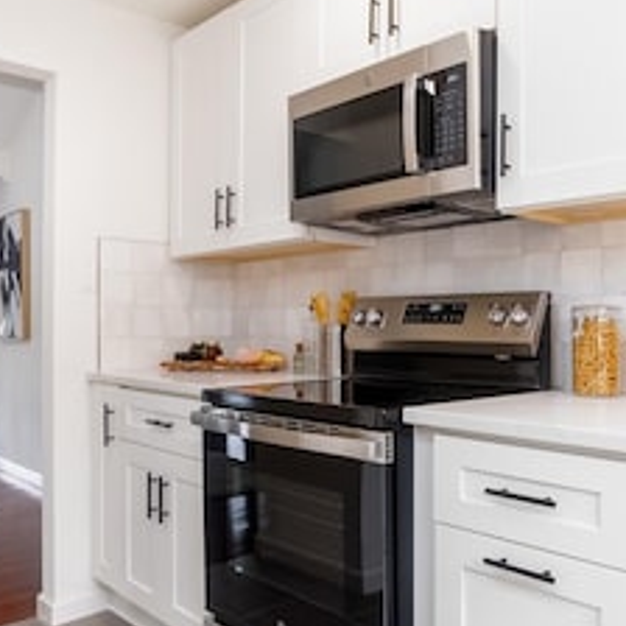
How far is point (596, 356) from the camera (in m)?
1.78
